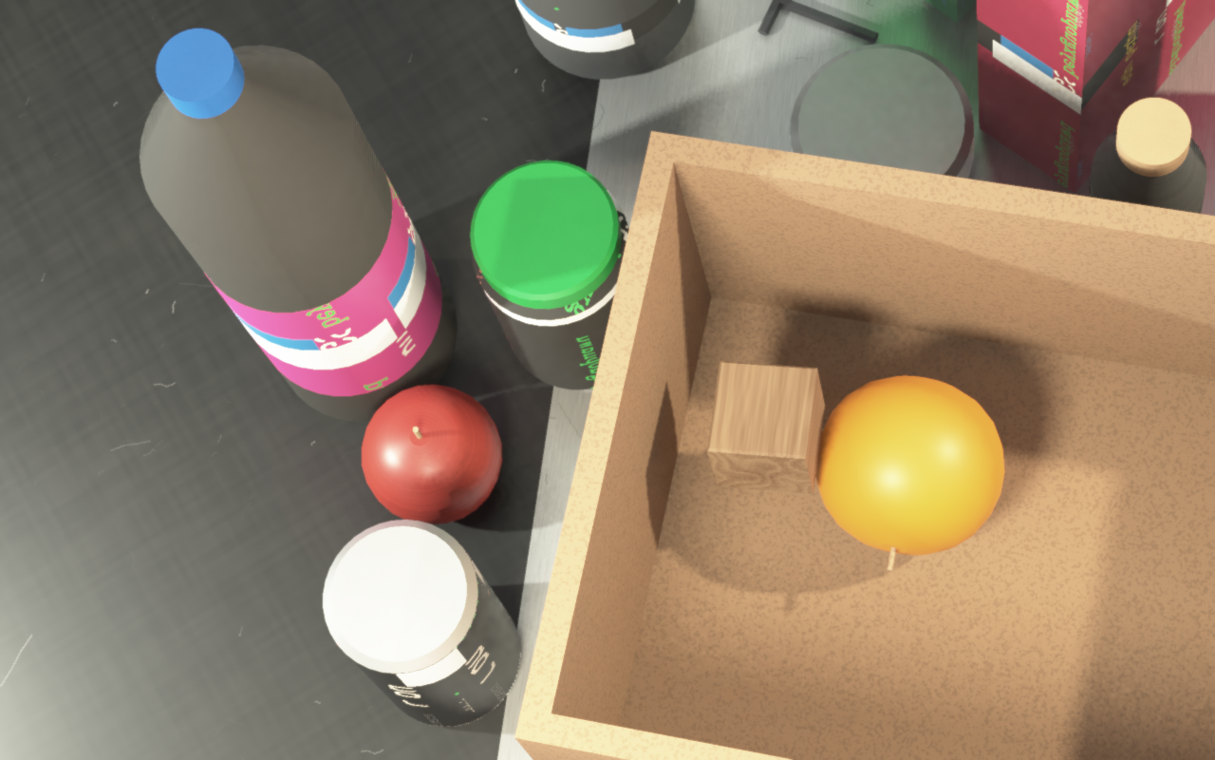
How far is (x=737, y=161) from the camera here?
1.193 meters

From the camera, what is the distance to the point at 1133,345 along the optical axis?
4.237 ft

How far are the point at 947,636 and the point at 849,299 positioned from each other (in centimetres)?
15.9

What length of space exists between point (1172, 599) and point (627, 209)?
12.41 inches

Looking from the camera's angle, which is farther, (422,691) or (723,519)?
(723,519)

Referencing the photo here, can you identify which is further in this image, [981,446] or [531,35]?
[531,35]

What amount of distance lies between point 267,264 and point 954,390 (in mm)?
308

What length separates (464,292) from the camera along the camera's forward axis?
1.375m

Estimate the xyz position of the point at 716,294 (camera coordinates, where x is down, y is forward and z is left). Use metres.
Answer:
(-0.040, 1.349, -0.051)

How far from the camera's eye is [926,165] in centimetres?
132.6

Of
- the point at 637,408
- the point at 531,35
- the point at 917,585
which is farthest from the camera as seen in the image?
the point at 531,35

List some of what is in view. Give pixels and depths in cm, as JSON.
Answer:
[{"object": "bottle", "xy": [295, 222], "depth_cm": 113.9}, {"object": "can", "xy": [421, 622], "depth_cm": 119.9}]

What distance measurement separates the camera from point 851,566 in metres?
1.305

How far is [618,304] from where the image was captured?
1.180 m

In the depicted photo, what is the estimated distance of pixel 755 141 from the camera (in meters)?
1.379

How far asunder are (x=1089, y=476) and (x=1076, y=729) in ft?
0.380

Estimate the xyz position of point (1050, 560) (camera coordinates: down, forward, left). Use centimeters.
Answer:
(8.1, 129.4, -19.9)

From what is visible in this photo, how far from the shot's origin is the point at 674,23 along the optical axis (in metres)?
1.373
